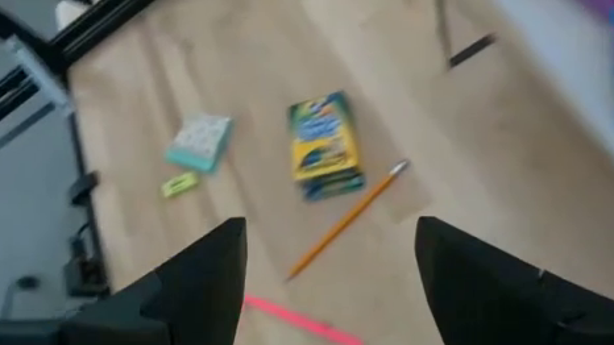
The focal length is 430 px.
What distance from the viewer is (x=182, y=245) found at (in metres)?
0.546

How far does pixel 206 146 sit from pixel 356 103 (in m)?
0.208

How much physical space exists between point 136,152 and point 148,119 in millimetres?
54

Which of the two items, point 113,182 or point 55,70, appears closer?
point 113,182

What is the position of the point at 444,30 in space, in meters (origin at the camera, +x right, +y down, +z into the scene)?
(0.162, -0.168, 0.505)

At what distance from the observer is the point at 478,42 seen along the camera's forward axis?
48.4 cm

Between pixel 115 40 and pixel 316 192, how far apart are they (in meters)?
0.498

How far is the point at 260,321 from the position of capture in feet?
1.563

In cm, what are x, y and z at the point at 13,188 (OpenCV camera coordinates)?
(-141.2, 8.0, 197.7)

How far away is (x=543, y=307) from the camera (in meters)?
0.063

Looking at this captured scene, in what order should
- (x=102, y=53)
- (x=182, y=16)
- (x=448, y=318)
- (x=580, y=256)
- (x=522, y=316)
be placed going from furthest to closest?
(x=102, y=53) → (x=182, y=16) → (x=580, y=256) → (x=448, y=318) → (x=522, y=316)

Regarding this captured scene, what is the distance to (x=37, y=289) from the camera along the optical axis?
1700mm

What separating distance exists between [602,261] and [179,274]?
1.377 ft

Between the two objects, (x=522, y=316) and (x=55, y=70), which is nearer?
(x=522, y=316)

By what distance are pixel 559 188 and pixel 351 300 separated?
0.229 m

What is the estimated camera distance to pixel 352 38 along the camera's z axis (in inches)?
21.60

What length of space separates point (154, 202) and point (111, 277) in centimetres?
11.6

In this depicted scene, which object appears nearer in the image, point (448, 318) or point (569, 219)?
point (448, 318)

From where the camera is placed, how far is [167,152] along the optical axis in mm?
587

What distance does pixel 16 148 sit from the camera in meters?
2.083

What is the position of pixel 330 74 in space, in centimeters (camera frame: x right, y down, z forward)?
(2.9, -12.6, 54.4)

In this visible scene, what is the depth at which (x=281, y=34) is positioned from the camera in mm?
596

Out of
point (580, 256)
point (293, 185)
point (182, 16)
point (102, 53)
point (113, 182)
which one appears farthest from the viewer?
point (102, 53)
